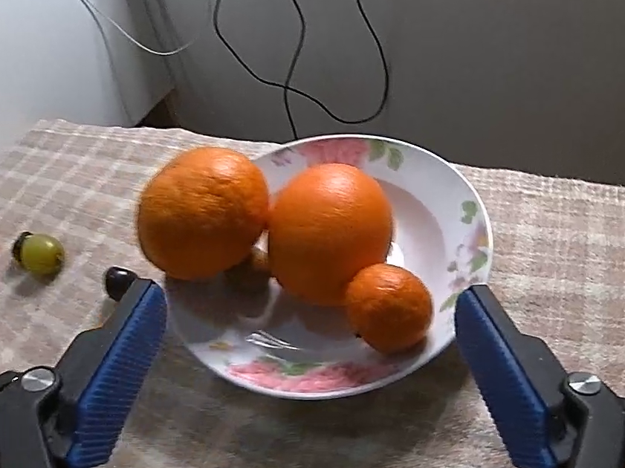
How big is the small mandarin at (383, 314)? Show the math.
Actual span: about 3.4 cm
Edges: (363, 340), (415, 276)
Span in pixels = sqrt((415 - 363)^2 + (340 - 276)^2) = 82 px
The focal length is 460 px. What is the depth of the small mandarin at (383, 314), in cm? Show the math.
Distance from the camera = focal length * actual span / span in pixels = 460 * 3.4 / 82 = 19.1 cm
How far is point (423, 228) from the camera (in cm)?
25.5
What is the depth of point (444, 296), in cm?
20.9
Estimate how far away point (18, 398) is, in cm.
6.3
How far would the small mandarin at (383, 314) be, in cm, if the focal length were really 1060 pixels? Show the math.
Distance from the camera = focal length * actual span / span in pixels = 1060 * 3.4 / 82 = 44.0 cm
